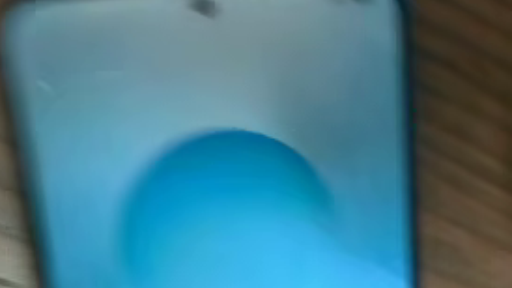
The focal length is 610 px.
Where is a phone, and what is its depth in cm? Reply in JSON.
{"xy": [210, 94], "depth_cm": 11.6}
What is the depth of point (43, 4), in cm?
11.1
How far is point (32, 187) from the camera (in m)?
0.120
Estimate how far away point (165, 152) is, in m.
0.118
